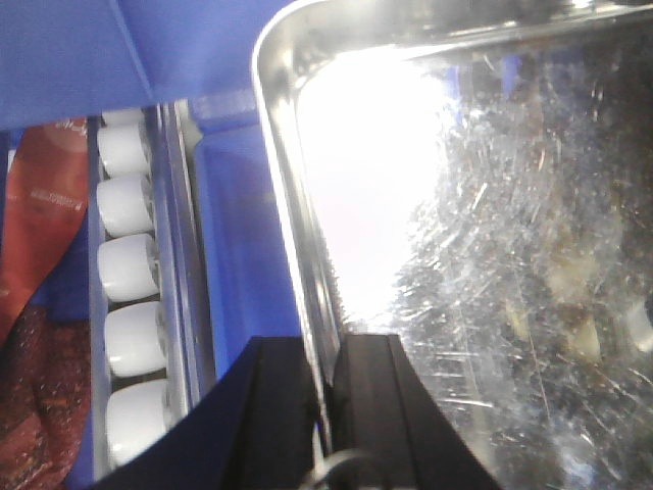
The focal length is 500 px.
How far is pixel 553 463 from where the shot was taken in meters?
0.16

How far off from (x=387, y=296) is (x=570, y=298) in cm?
6.4

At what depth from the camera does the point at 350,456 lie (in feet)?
0.25

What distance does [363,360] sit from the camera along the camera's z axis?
101mm

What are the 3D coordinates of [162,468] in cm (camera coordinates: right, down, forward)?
(-2.1, 3.4, 7.0)

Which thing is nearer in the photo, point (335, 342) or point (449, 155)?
point (335, 342)

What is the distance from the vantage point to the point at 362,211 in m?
0.19

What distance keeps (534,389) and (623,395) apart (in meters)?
0.03

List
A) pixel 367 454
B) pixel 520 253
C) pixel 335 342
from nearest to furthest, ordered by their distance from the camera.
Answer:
pixel 367 454 → pixel 335 342 → pixel 520 253

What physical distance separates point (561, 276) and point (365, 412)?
12.4 cm

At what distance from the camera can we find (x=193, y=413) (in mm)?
84

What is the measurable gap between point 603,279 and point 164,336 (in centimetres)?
18.9

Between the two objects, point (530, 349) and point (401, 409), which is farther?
point (530, 349)

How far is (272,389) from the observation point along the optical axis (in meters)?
0.10

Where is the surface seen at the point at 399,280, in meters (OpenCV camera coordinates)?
(0.030, 0.020, 0.179)

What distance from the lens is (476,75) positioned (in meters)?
0.20

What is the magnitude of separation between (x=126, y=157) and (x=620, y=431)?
0.27 m

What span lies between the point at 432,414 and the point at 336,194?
114mm

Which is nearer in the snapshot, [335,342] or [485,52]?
[335,342]

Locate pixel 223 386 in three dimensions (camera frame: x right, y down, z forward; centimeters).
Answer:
(-1.7, 3.0, 9.3)

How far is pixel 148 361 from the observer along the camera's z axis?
0.24 metres

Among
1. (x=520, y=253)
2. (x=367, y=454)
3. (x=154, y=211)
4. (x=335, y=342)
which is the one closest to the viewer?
(x=367, y=454)

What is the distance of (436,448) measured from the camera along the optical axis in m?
0.08
